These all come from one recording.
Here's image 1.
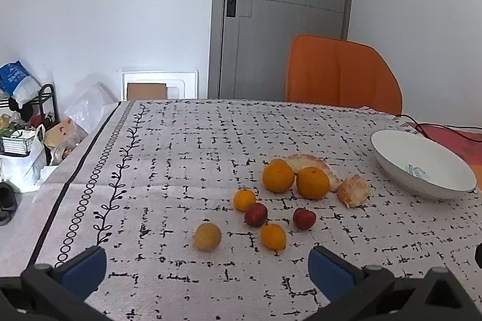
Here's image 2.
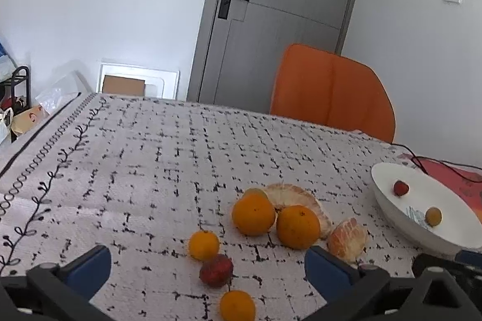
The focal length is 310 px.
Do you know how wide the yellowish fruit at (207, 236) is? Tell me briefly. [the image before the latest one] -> Just about 2.5 cm.
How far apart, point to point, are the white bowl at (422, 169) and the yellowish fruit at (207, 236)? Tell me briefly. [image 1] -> Approximately 41.5 cm.
